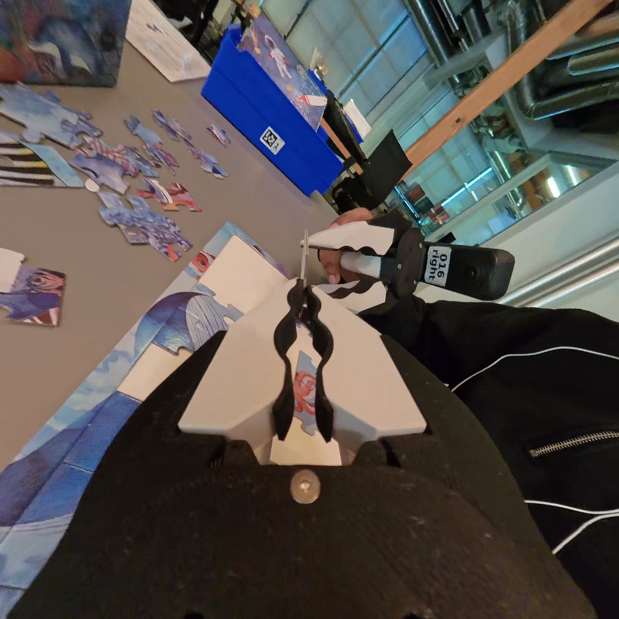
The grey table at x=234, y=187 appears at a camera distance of 14.0 inches.
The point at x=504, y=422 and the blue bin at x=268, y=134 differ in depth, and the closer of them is the point at x=504, y=422.
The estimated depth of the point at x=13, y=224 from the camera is 5.5 inches.
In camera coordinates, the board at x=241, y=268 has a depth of 10.5 inches.
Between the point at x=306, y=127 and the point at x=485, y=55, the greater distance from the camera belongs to the point at x=485, y=55.
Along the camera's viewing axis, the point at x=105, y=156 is 8.3 inches out.
